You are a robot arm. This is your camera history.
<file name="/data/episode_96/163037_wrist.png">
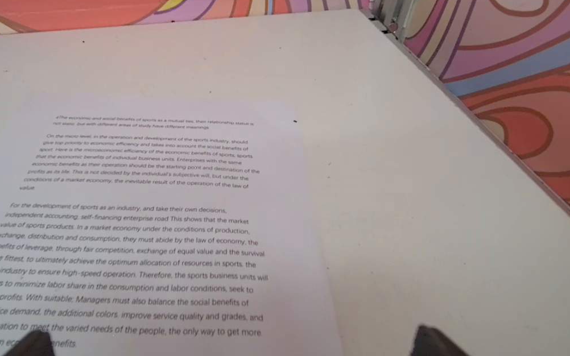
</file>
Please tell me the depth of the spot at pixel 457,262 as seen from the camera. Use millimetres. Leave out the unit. 228
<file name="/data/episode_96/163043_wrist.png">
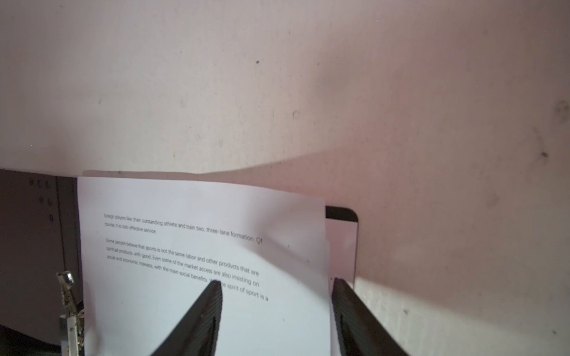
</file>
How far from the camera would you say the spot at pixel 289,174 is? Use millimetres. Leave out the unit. 111
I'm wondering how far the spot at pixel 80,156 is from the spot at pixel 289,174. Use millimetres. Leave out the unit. 184
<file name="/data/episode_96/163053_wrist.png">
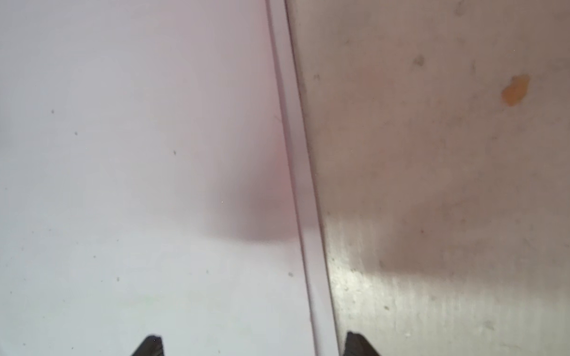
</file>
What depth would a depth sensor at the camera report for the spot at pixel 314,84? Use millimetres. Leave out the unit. 107
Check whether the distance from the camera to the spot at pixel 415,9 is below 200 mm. Yes.
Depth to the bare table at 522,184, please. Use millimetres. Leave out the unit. 104
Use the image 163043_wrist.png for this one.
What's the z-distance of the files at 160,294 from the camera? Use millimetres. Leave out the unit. 150
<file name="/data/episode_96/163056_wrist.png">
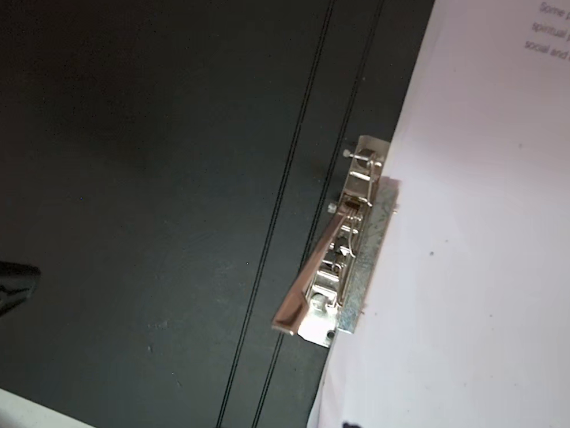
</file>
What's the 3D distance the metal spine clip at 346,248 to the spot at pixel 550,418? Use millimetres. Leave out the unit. 130
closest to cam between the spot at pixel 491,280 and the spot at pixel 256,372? spot at pixel 491,280
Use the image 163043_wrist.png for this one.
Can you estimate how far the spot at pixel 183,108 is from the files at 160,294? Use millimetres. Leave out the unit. 129
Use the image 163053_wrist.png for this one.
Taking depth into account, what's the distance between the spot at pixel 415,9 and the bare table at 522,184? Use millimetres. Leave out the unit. 59
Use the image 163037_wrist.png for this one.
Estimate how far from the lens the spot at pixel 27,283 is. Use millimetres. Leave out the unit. 181
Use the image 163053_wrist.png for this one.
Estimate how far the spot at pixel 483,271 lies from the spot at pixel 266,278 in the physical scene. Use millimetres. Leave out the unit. 75
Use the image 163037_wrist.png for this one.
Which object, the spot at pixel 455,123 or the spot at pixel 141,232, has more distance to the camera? spot at pixel 455,123
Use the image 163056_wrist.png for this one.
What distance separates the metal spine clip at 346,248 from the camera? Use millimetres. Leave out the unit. 184
